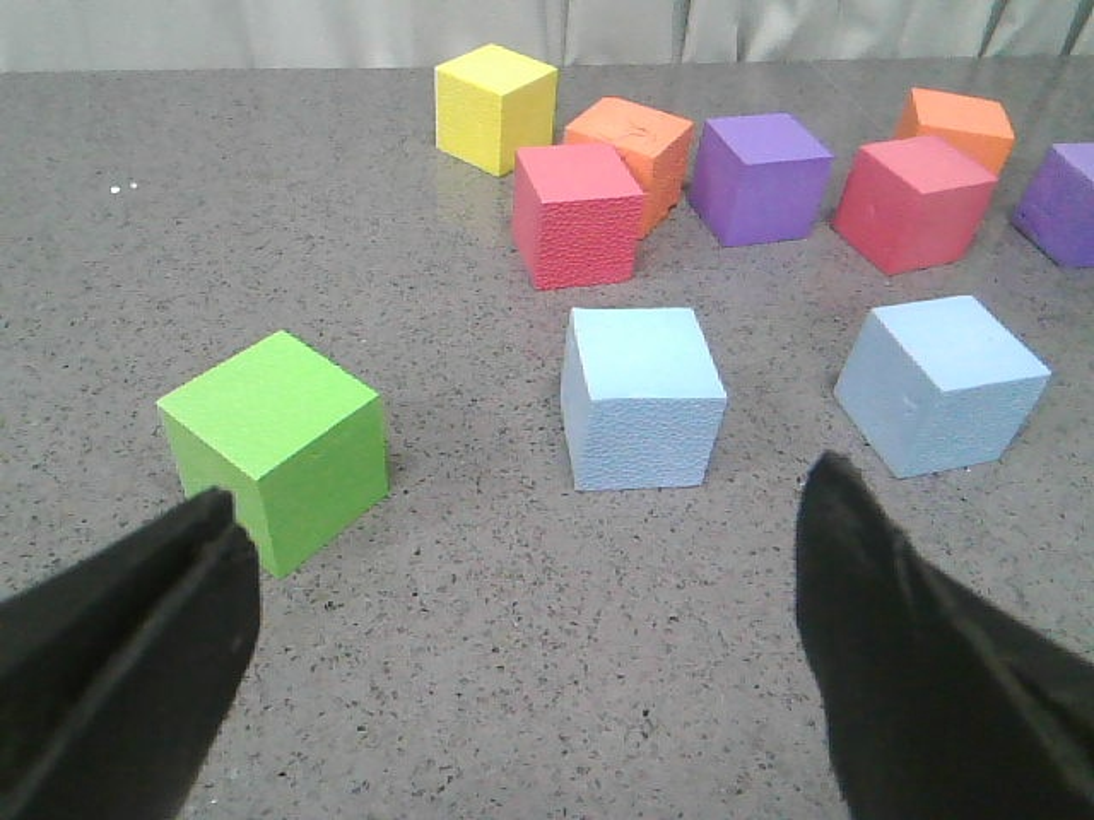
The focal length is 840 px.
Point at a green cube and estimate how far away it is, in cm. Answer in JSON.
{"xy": [276, 426], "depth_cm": 31.7}
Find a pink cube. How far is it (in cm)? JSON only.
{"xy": [578, 200], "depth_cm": 45.6}
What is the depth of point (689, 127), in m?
0.532
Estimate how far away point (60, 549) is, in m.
0.342
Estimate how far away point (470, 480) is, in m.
0.383
